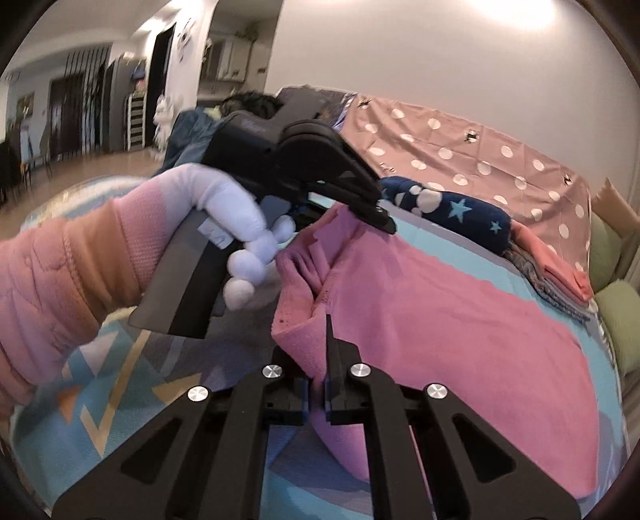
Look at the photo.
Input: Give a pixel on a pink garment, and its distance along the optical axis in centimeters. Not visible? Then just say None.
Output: (440,320), 21 cm
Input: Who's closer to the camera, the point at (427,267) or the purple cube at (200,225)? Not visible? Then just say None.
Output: None
